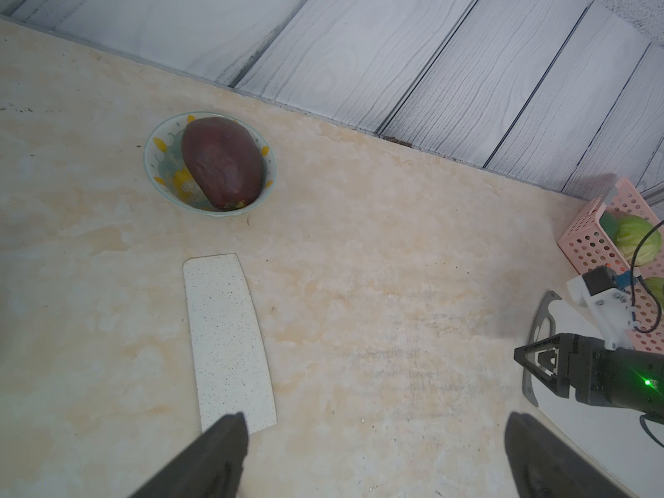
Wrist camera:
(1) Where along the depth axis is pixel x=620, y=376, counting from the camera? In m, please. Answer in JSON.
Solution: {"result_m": 0.232}
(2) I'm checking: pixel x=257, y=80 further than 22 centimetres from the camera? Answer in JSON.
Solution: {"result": true}
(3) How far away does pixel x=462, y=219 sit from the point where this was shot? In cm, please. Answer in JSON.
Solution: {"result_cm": 45.4}
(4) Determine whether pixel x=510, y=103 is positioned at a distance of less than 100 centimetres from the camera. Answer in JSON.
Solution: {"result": true}
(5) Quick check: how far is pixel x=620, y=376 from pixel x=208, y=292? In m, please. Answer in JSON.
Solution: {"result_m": 0.419}
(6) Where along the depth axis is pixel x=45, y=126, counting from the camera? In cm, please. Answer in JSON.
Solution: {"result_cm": 32.6}
